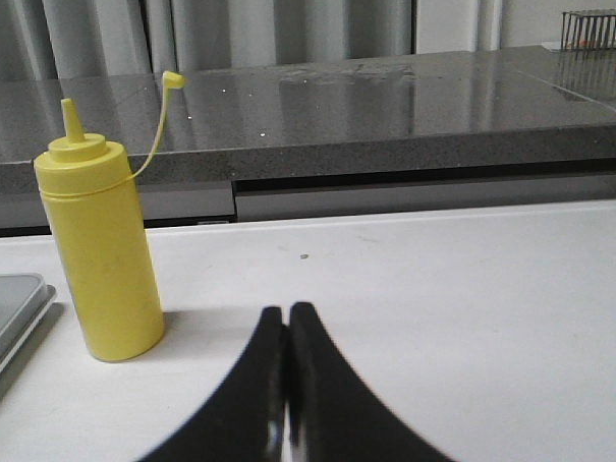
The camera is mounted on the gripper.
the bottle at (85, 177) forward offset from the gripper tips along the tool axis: 22.1 centimeters.
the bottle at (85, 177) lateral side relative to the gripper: Left.
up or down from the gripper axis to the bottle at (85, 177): Down.
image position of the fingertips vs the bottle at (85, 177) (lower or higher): Lower.
